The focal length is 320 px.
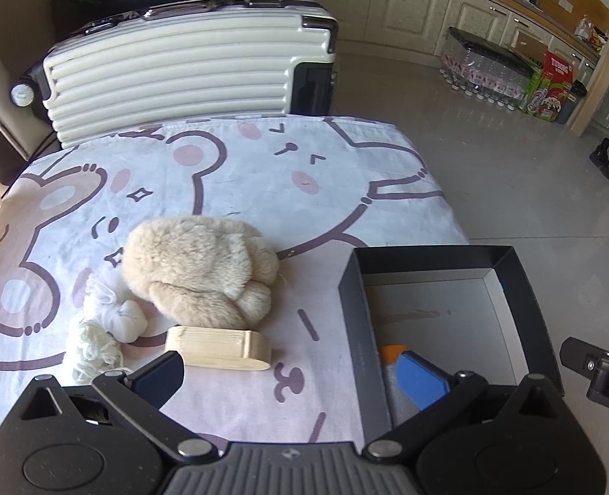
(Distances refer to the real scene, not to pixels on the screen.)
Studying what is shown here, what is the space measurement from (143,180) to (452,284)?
42.3 cm

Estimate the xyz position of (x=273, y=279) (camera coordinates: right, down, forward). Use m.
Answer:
(-0.030, 0.030, 0.303)

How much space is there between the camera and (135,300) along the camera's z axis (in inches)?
11.13

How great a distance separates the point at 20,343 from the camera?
251mm

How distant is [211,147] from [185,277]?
0.864 feet

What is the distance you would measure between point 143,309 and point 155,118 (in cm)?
33.9

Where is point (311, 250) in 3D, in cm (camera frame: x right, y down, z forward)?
(0.7, 0.3, 35.7)

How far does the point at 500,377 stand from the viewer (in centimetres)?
28.8

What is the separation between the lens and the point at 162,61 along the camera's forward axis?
1.272 ft

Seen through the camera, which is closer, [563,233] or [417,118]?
[563,233]

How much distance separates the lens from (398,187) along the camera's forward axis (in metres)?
0.437

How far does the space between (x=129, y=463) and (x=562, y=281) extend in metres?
0.885

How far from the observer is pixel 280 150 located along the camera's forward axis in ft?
1.502

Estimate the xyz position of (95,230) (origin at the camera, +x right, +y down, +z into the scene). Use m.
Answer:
(-0.262, -0.028, 0.347)

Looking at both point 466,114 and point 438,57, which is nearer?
point 466,114

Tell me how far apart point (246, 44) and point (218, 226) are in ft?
0.982

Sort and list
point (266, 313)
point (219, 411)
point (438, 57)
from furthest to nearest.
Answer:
point (438, 57)
point (266, 313)
point (219, 411)

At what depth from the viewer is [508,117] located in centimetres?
111.5

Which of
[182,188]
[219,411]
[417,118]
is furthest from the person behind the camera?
[417,118]

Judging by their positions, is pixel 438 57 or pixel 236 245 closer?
pixel 236 245

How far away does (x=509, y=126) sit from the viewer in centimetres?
105.2

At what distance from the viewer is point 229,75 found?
0.437m

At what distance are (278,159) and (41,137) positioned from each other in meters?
0.472
